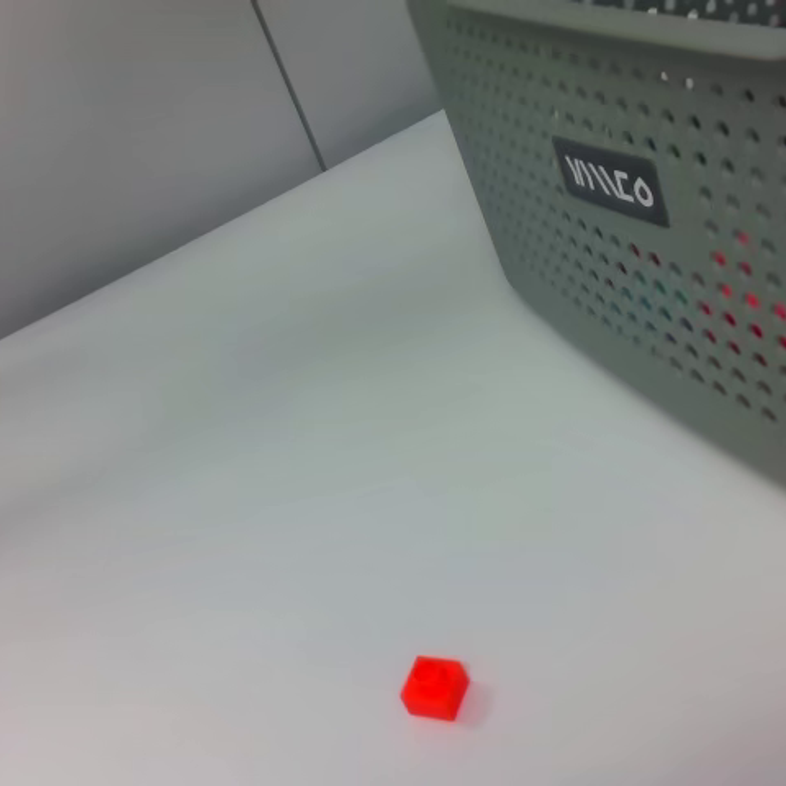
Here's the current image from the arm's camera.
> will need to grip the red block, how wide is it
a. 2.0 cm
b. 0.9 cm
a.
